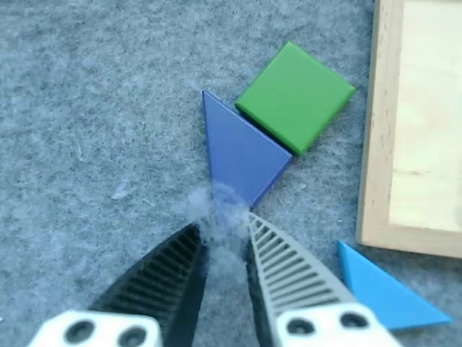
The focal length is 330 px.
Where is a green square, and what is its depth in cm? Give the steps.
Pixel: (296, 95)
Opposite edges: (266, 131), (322, 64)
Apparent size = √((322 − 266)² + (131 − 64)²) = 87 px
Actual size ≈ 3.4 cm
Depth = focal length × actual size / apparent size = 330 × 3.4 / 87 = 12.9 cm
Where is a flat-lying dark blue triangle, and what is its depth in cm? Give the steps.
Pixel: (247, 160)
Opposite edges: (211, 174), (249, 123)
Apparent size = √((249 − 211)² + (174 − 123)²) = 64 px
Actual size ≈ 2.5 cm
Depth = focal length × actual size / apparent size = 330 × 2.5 / 64 = 12.9 cm
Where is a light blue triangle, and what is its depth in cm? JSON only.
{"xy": [398, 307], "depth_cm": 11.6}
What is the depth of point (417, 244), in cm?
12.2
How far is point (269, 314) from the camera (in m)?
0.076
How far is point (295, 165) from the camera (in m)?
0.136
